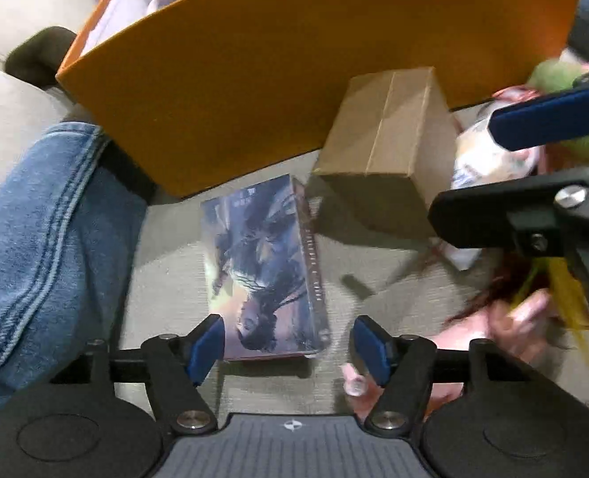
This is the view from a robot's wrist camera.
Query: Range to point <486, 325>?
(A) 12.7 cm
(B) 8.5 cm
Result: A
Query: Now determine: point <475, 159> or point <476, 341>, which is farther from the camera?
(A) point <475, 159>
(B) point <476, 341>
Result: A
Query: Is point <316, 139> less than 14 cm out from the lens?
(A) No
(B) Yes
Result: A
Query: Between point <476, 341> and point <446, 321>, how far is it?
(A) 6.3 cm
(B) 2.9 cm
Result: A
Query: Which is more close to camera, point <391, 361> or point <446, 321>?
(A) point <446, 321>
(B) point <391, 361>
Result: B
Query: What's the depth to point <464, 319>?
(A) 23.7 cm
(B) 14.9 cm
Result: B
